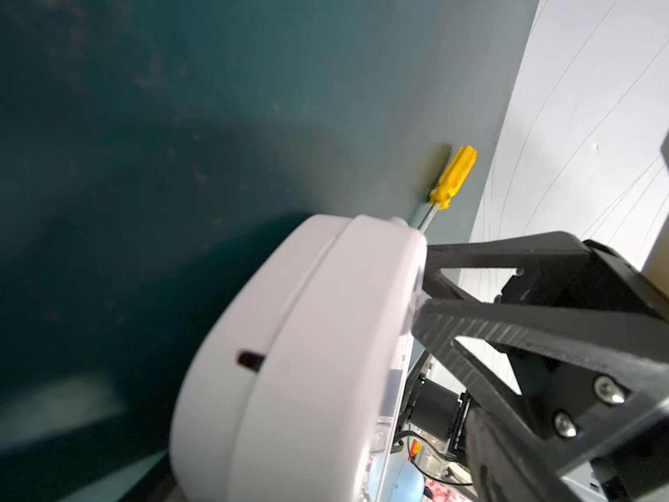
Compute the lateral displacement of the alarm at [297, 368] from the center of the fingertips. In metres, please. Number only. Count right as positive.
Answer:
-0.011
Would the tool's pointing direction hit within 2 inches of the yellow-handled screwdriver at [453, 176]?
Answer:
no
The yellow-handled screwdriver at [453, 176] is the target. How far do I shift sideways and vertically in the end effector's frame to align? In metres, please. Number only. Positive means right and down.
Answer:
(0.079, -0.036)
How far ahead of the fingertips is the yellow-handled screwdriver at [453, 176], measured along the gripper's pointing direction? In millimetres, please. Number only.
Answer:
170
